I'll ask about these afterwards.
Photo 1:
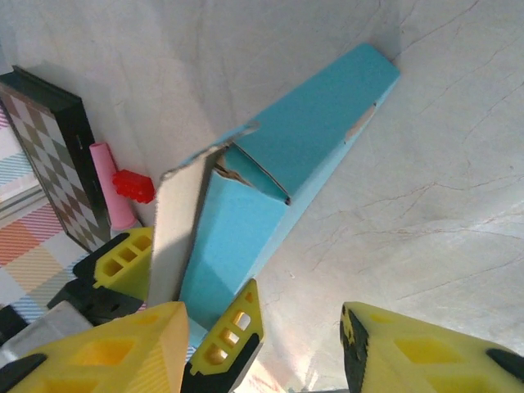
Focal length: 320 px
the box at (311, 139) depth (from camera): 0.126 metres
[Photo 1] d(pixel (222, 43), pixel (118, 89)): 0.175 metres
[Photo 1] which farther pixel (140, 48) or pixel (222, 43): pixel (140, 48)
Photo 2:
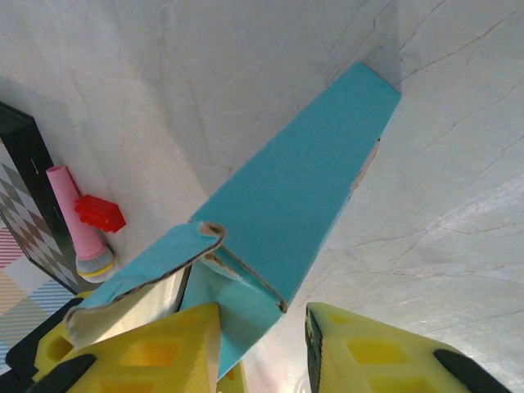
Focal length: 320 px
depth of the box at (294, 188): 0.100 metres
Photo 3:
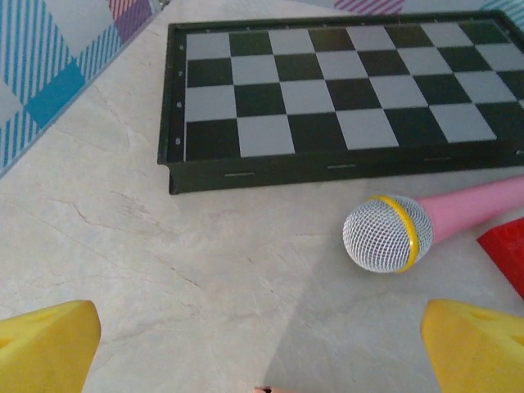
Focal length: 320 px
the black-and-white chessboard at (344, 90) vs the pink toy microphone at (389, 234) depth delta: 0.080 metres
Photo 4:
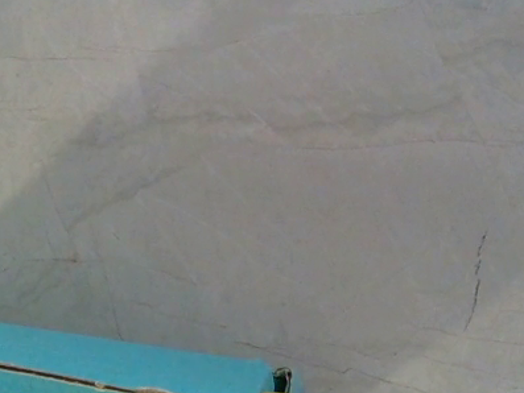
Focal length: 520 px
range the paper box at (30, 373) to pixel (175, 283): 0.141 metres
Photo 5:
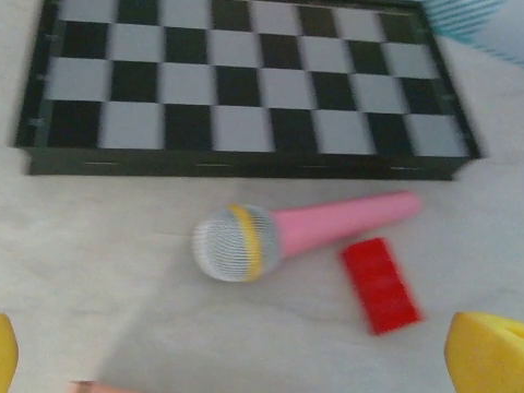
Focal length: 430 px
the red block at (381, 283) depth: 0.309 metres
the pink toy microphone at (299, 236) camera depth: 0.296 metres
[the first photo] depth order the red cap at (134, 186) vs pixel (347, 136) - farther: the red cap at (134, 186)
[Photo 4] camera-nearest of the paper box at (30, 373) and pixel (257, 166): the paper box at (30, 373)
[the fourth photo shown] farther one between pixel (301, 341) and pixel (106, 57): pixel (106, 57)
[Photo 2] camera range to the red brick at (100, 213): 0.376 metres
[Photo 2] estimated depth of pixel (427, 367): 0.058 metres
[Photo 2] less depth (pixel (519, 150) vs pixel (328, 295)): pixel (519, 150)
